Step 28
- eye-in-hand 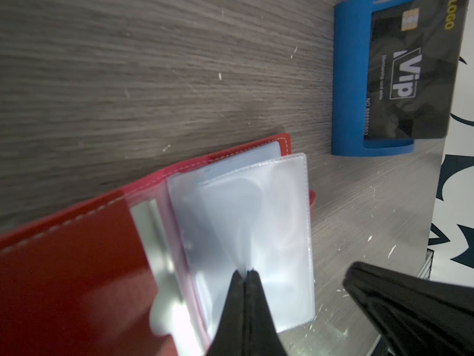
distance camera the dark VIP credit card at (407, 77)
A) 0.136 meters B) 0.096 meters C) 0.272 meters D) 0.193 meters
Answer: A
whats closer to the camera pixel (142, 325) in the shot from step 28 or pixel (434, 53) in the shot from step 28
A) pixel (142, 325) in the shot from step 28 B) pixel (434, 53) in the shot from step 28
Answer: A
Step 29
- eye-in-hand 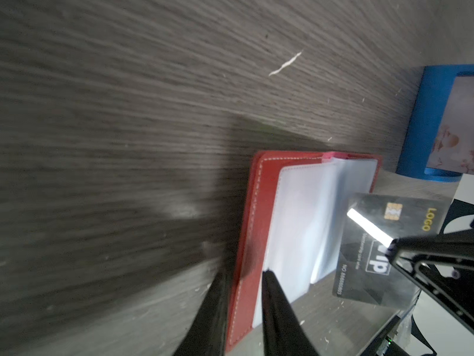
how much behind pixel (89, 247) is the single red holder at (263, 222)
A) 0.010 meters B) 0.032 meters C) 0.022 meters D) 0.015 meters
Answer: B
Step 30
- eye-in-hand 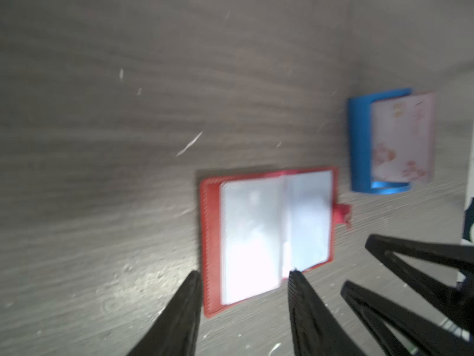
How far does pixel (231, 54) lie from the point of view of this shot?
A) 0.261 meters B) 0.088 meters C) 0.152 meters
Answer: C
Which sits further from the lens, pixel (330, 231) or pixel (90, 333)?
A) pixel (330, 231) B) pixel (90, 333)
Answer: A
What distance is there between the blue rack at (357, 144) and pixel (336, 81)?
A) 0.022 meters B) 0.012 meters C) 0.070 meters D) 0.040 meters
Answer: C
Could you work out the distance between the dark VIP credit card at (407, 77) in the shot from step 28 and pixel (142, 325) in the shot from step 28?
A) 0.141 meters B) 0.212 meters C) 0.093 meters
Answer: B
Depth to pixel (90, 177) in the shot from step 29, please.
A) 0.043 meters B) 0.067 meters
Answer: B
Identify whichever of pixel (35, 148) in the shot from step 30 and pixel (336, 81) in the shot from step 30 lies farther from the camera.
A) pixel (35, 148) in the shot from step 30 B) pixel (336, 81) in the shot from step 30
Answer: B
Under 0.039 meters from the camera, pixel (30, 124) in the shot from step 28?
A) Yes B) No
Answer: B
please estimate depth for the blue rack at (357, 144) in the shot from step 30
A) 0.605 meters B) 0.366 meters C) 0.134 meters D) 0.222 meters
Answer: D
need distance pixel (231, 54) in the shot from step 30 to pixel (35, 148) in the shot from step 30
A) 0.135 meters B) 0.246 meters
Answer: A
